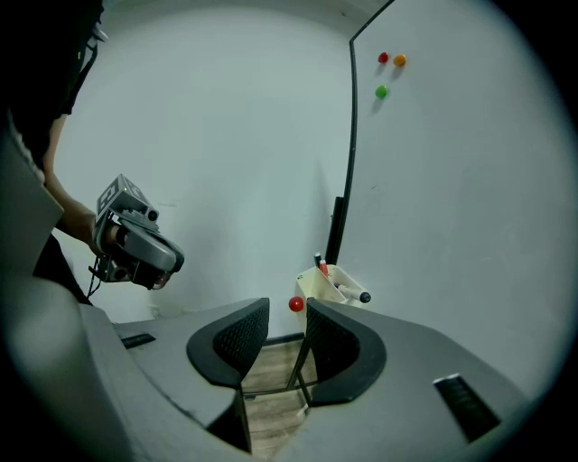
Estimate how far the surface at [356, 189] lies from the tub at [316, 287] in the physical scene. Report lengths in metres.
0.231 m.
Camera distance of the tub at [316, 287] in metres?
0.293 m.
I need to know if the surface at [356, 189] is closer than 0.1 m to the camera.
No.
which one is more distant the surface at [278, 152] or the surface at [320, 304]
The surface at [278, 152].
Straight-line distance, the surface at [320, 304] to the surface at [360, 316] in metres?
0.031 m.
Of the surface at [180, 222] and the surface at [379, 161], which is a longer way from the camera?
The surface at [180, 222].
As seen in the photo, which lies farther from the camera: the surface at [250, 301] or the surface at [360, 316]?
The surface at [250, 301].
